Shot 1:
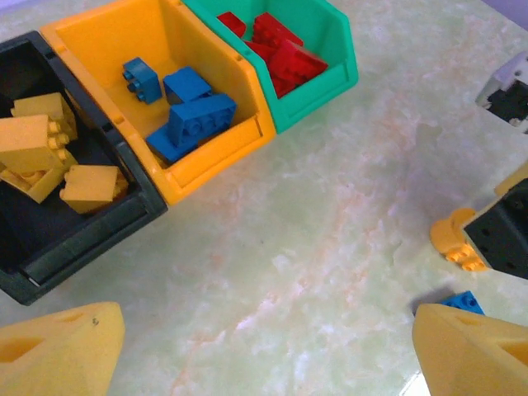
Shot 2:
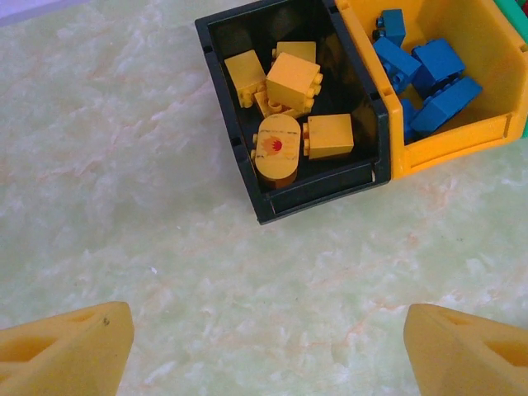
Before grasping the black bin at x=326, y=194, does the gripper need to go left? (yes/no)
No.
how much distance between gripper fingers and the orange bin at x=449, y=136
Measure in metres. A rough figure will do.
0.25 m.
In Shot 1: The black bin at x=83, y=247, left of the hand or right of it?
Left.
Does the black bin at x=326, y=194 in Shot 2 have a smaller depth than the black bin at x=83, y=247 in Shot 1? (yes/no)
No.
